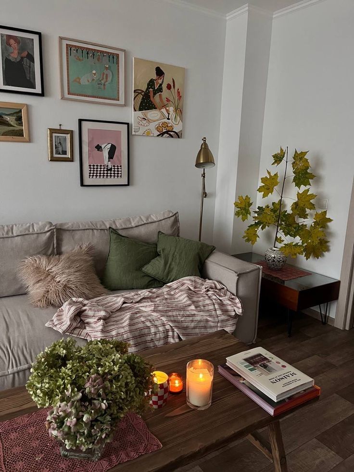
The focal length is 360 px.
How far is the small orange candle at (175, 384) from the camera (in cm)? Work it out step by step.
Edges: (175, 372), (175, 393)
Actual size ≈ 7.9 cm
Size in the image = 393 - 372 = 21 px
Distance from the camera = focal length × actual size / size in the image = 360 × 7.9 / 21 = 135.4 cm
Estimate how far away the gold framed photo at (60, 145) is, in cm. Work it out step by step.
Edges: (60, 128), (60, 161)
Actual size ≈ 25.3 cm
Size in the image = 161 - 128 = 33 px
Distance from the camera = focal length × actual size / size in the image = 360 × 25.3 / 33 = 276.0 cm
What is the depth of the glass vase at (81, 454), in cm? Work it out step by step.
Edges: (60, 452), (103, 452)
Actual size ≈ 12.1 cm
Size in the image = 103 - 60 = 43 px
Distance from the camera = focal length × actual size / size in the image = 360 × 12.1 / 43 = 101.3 cm
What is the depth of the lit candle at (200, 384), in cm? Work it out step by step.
Edges: (200, 359), (199, 409)
Actual size ≈ 17.6 cm
Size in the image = √((200 - 199)² + (409 - 359)²) = 50 px
Distance from the camera = focal length × actual size / size in the image = 360 × 17.6 / 50 = 126.7 cm
